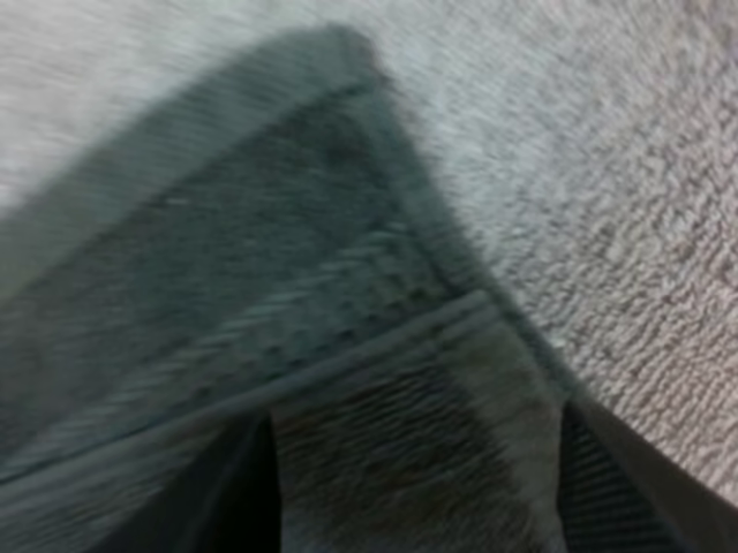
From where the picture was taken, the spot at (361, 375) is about one hundred forty-nine millimetres away.
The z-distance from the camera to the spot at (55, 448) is one hundred sixty-two millimetres.
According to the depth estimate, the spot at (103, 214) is one hundred fifty-six millimetres from the camera.
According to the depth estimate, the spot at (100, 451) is one hundred sixty-one millimetres from the camera.
